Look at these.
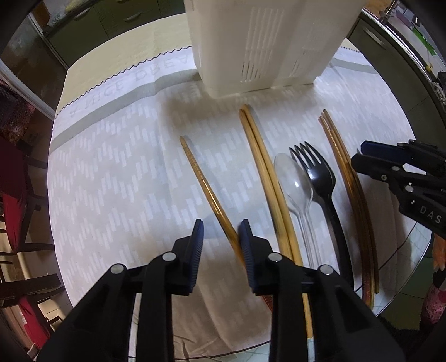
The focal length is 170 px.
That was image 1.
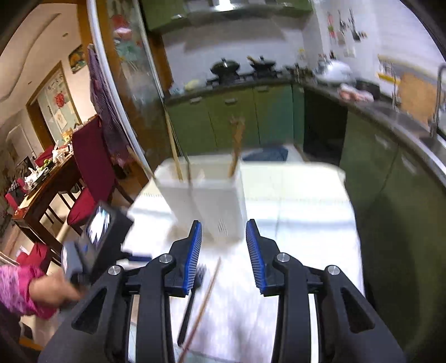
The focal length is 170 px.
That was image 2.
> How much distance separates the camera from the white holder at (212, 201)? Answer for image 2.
about 10 inches
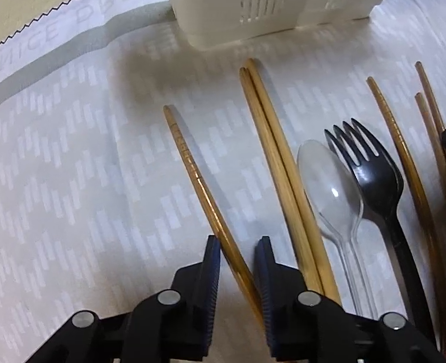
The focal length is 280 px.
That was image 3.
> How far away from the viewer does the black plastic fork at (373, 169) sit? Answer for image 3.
about 5 inches
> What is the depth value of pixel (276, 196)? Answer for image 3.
about 5 inches
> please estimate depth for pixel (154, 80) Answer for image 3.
about 6 inches
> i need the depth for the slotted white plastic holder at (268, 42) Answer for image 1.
about 4 inches
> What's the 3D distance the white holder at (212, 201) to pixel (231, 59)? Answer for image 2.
about 80 inches
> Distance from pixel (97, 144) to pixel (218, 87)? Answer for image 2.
about 46 inches
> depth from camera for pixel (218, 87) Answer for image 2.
about 57 inches
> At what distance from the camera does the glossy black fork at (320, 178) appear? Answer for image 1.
about 5 inches
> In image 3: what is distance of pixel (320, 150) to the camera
about 5 inches
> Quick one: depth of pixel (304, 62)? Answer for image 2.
about 60 inches
